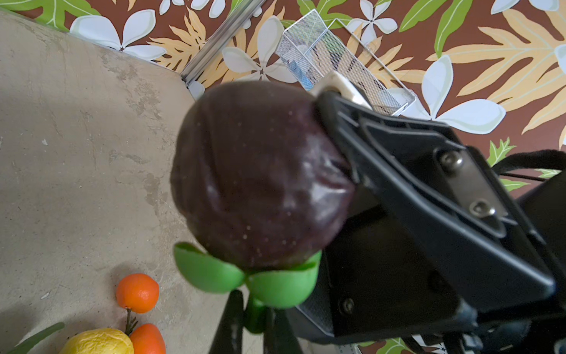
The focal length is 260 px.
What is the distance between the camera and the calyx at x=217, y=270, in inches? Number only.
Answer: 2.8
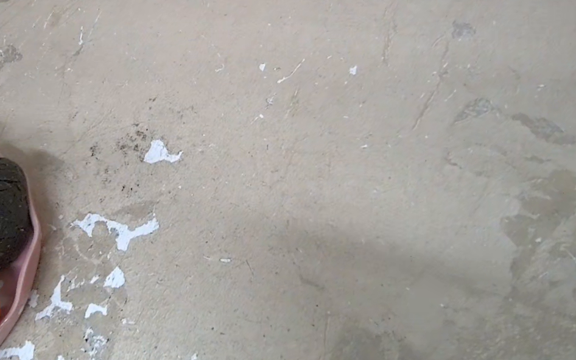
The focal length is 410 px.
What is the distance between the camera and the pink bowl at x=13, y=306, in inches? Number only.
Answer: 9.1
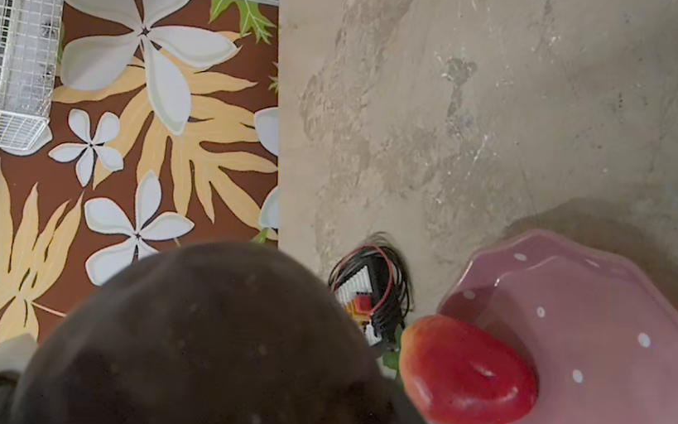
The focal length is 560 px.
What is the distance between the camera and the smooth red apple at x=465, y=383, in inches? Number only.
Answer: 14.7
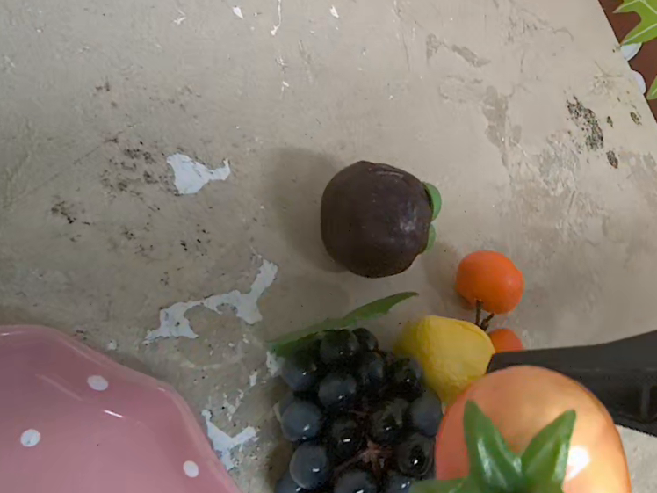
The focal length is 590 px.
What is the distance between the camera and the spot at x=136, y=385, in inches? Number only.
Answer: 10.5
